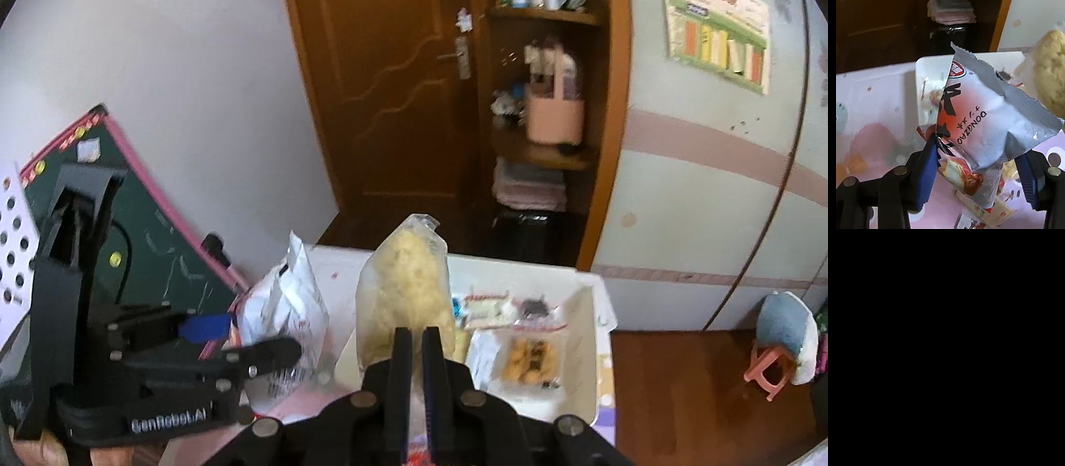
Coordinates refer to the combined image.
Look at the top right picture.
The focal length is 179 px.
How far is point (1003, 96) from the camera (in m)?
0.10
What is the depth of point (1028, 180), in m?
0.08
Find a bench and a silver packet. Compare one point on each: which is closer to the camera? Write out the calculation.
Bench: at (865, 98), depth ≈ 41.8 cm
Silver packet: at (993, 115), depth ≈ 9.5 cm
Comparison: 9.5 < 41.8
Closer: silver packet
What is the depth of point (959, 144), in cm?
9.8
